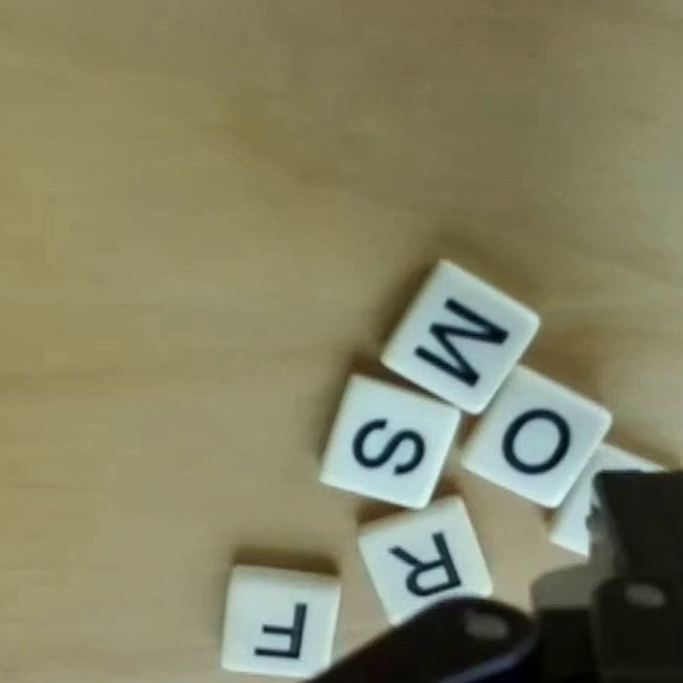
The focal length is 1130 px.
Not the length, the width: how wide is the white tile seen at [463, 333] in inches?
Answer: roughly 0.7 inches
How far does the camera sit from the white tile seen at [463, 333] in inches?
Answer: roughly 6.7 inches
